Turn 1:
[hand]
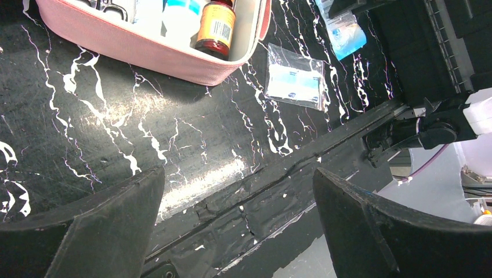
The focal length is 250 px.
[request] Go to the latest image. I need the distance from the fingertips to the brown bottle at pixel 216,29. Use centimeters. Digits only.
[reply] 22.1
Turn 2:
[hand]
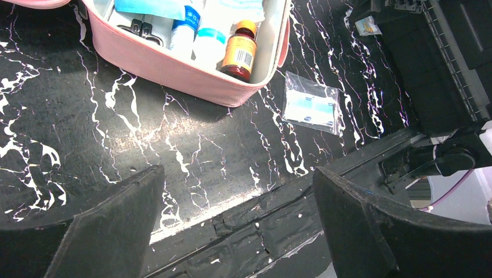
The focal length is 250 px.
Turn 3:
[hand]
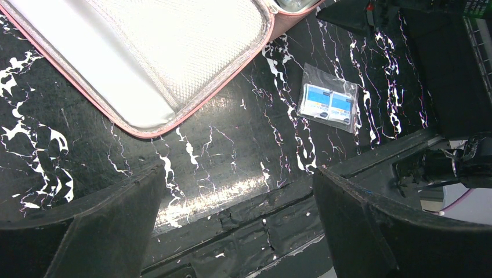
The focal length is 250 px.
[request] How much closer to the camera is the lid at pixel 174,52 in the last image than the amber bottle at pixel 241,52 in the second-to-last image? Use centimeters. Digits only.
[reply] 7.5
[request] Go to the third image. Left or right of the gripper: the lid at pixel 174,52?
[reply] left
